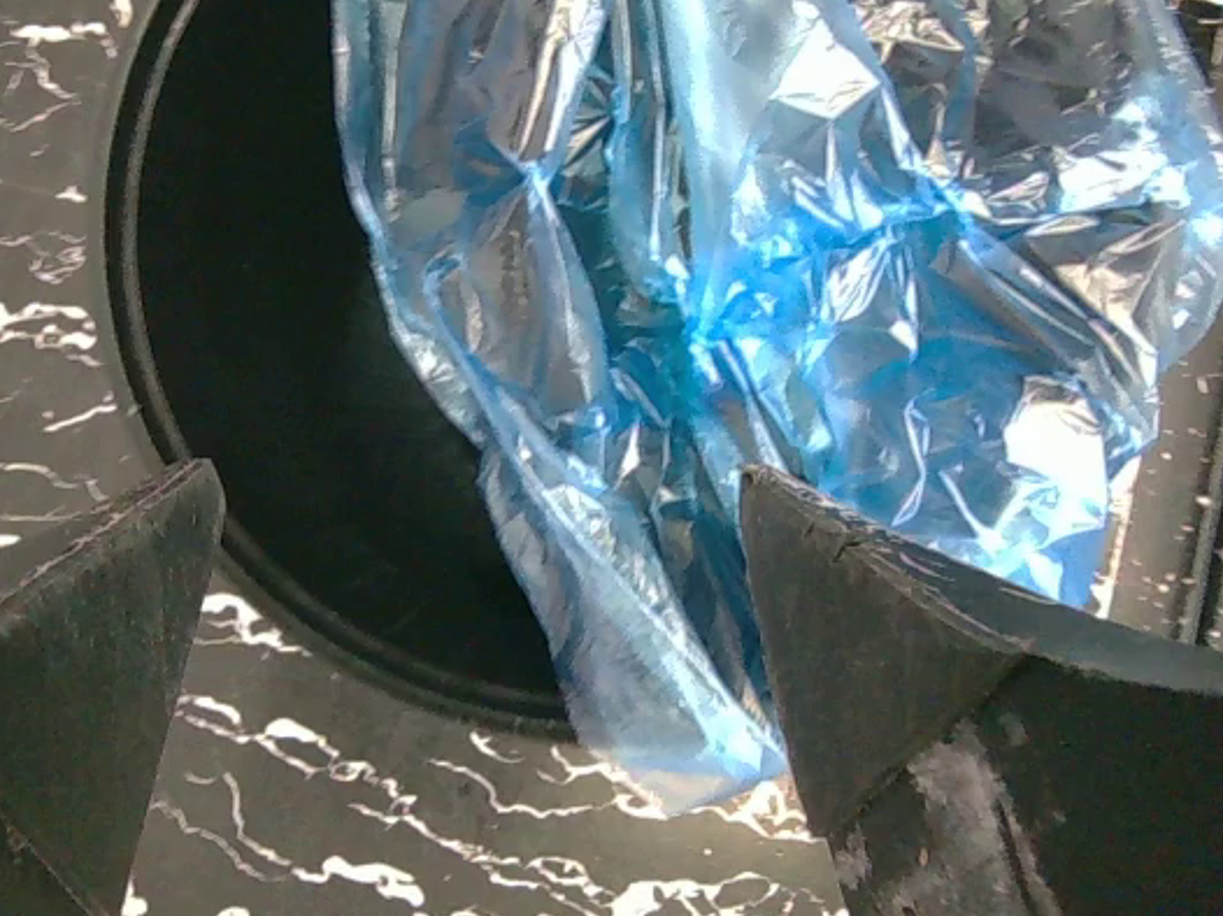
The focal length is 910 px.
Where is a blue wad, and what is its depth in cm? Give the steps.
Position in the image: (784, 136)
Opposite edges: (414, 365), (1167, 18)
Apparent span = sqrt((1167 - 414)^2 + (365 - 18)^2) = 829 px
Physical span: about 17.3 cm
Depth = focal length * physical span / apparent span = 910 * 17.3 / 829 = 19.0 cm
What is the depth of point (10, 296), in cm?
52.2
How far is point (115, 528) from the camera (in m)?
0.111
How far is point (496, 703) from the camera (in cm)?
19.3
